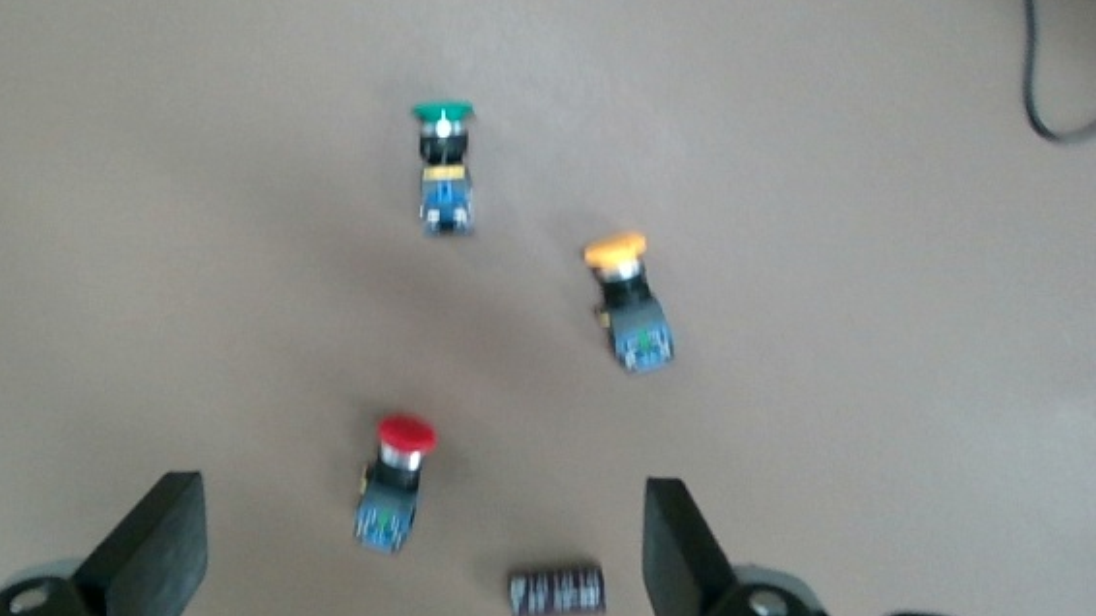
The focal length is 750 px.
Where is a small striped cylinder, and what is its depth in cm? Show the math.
Pixel: (554, 591)
Opposite edges: (507, 595), (604, 587)
Size in pixels = √((604 - 507)² + (595 - 587)²) = 97 px
Real size ≈ 6.3 cm
Distance = focal length × real size / size in pixels = 750 × 6.3 / 97 = 48.7 cm
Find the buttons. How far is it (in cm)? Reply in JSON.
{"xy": [407, 434], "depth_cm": 47.6}
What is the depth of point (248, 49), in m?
0.48
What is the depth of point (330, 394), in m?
0.49
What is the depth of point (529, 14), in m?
0.47
